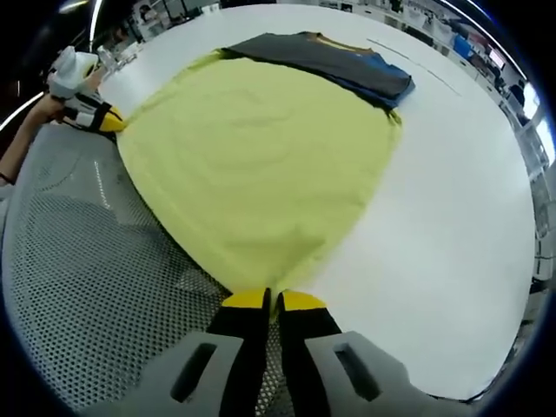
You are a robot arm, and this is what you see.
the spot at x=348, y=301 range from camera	0.111 metres
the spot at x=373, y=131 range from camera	0.156 metres
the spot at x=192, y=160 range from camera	0.160 metres
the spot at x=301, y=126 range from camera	0.162 metres
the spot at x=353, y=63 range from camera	0.200 metres
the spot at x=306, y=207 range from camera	0.133 metres
